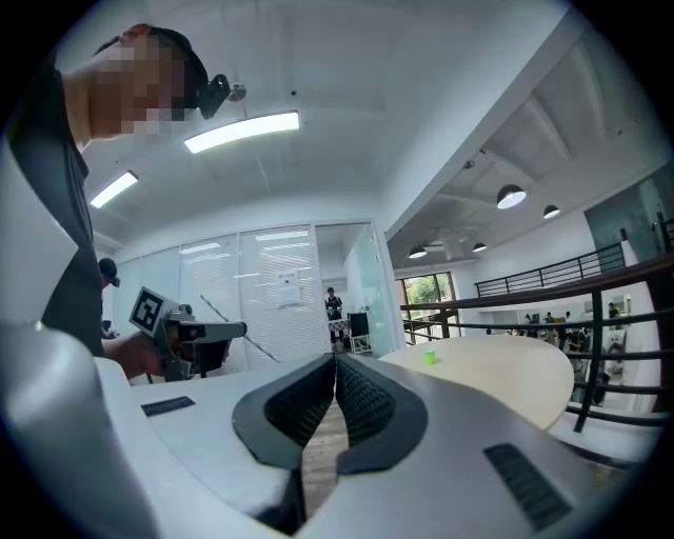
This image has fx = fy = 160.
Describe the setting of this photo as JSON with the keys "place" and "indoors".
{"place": "office-like space with glass partitions and a railing", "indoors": true}
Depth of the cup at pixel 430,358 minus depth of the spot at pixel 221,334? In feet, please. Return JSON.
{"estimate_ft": 1.5}
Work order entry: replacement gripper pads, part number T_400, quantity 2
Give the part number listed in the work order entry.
T_400
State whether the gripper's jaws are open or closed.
Closed, or nearly so
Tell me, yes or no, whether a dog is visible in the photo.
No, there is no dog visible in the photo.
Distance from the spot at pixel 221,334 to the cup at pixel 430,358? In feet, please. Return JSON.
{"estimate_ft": 2.8}
